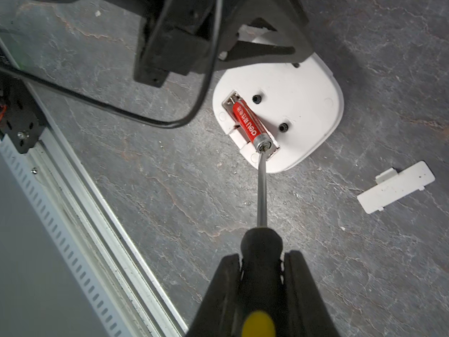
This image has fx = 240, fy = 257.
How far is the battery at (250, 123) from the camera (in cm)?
18.8
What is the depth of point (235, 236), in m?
0.253
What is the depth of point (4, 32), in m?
0.352
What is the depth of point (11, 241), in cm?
39.3
